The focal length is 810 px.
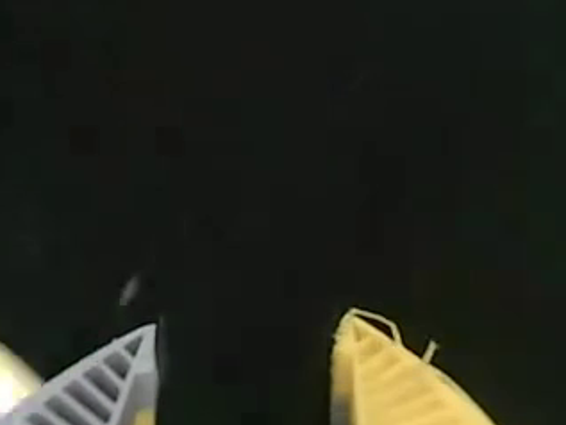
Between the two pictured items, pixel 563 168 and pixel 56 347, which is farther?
pixel 563 168

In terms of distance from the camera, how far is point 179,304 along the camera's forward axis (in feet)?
0.88

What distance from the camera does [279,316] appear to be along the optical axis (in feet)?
0.93

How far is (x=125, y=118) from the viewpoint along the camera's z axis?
26.8 cm

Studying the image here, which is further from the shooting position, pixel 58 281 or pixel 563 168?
pixel 563 168

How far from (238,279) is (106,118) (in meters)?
0.07

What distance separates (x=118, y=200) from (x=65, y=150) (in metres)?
0.02

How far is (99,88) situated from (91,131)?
0.01m

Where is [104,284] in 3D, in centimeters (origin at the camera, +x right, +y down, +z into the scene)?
(-5.7, 2.3, 25.8)

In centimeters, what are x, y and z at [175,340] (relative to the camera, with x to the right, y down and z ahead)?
(-3.5, 4.1, 26.5)

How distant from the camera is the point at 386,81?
31.6 cm

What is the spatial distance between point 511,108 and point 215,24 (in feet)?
0.44

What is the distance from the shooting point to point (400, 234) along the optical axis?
1.009 feet

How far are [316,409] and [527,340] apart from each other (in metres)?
0.09

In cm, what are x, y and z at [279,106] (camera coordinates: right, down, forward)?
(-0.1, -3.8, 29.2)

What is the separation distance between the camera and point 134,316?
0.26 metres

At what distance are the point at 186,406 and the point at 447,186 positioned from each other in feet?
0.43

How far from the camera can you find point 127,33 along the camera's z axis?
272mm

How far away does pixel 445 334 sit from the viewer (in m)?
0.31

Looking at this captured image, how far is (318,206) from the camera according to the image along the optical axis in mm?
294
